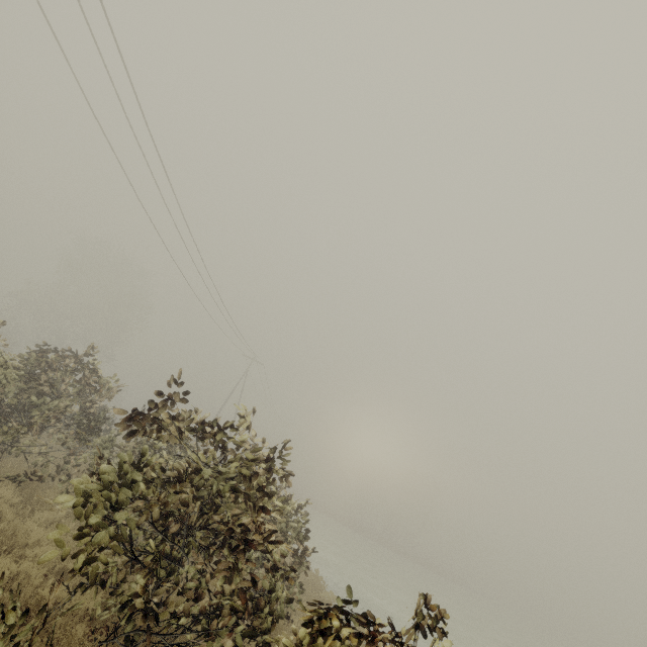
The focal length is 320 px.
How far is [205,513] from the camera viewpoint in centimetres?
477

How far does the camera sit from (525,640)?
30.6m

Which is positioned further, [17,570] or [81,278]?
[81,278]

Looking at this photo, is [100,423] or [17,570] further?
[100,423]

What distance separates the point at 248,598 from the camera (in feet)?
13.3

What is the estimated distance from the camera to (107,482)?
12.1ft

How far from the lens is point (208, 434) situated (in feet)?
15.7

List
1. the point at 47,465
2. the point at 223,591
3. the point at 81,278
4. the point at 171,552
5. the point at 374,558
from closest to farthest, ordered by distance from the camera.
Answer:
the point at 223,591
the point at 171,552
the point at 47,465
the point at 374,558
the point at 81,278

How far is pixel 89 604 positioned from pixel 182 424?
10.6 ft

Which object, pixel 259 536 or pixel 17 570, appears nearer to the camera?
pixel 259 536

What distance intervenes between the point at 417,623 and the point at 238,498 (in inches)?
147

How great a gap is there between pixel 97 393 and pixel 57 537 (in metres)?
6.48

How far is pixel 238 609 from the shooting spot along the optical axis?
3.88 m

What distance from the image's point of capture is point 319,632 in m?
2.69

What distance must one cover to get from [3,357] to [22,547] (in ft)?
12.7

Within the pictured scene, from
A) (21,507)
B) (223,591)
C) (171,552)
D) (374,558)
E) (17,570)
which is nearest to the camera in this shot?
(223,591)

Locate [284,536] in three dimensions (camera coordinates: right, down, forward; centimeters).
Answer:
(-94, 513, 780)
